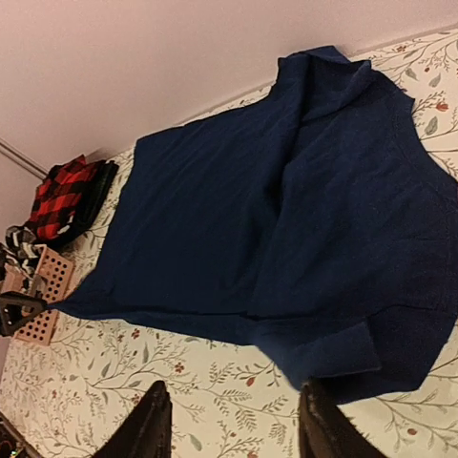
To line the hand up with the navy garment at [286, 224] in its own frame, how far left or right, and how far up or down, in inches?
Go 2.5in right and 2.6in down.

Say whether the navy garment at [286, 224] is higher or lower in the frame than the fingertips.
The navy garment at [286, 224] is higher in the frame.

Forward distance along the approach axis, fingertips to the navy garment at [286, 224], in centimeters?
27.0cm forward.

